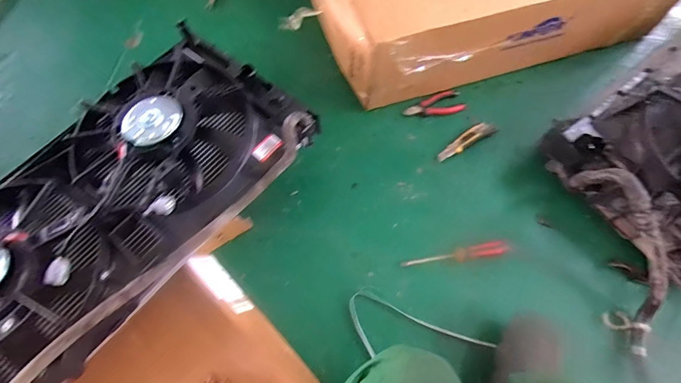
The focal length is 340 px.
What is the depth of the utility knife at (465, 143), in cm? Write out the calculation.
Edge pixels: (436, 158), (493, 125)
Real size across the line of sight ≈ 15.9 cm
Size in the image = sqrt((493 - 436)^2 + (158 - 125)^2) = 66 px
Distance from the camera = focal length * real size / size in the image = 340 * 15.9 / 66 = 81.9 cm
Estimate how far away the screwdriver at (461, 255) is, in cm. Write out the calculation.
Edge pixels: (399, 263), (509, 246)
Real size across the line of sight ≈ 23.3 cm
Size in the image = sqrt((509 - 399)^2 + (263 - 246)^2) = 111 px
Distance from the camera = focal length * real size / size in the image = 340 * 23.3 / 111 = 71.4 cm
